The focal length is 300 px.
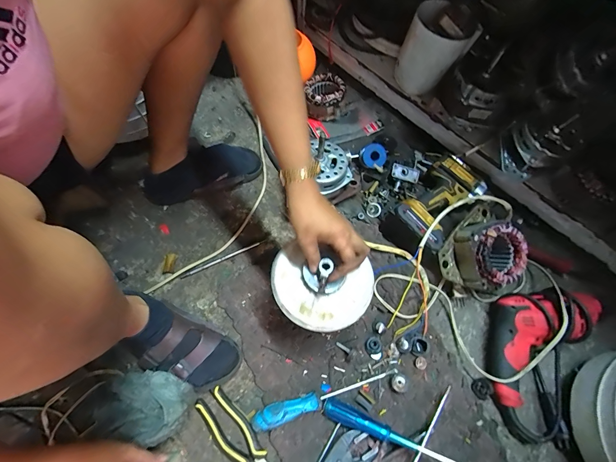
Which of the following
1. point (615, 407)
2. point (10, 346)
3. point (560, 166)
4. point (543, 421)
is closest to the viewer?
point (10, 346)

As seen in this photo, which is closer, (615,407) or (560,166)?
(615,407)

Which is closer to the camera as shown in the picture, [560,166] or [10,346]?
[10,346]

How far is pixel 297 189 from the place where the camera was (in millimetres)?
371

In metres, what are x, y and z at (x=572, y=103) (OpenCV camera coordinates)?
(0.486, -0.236, 0.549)

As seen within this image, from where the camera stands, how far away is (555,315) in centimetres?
51.0

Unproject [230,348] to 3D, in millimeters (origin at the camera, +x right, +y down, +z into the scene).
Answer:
(-137, 209, 527)

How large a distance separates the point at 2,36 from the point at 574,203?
0.803m

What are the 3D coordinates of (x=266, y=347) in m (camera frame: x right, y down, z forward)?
(-0.075, 0.208, 0.532)

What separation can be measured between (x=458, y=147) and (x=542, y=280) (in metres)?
0.329

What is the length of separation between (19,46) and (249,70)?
0.611 feet

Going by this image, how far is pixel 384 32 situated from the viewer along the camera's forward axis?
28.40 inches

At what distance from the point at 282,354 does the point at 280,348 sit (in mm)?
12

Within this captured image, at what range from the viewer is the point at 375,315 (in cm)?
55.7

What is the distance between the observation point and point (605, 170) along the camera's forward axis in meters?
0.536

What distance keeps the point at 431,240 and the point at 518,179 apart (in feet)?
0.793

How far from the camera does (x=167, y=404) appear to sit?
447 millimetres

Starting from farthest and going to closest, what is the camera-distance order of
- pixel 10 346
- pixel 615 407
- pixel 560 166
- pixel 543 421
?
pixel 560 166 → pixel 543 421 → pixel 615 407 → pixel 10 346

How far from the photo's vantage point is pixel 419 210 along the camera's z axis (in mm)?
558

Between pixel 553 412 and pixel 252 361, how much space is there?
511mm

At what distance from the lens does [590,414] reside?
45.3 cm

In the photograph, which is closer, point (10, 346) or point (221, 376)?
point (10, 346)

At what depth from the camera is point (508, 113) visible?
2.097ft
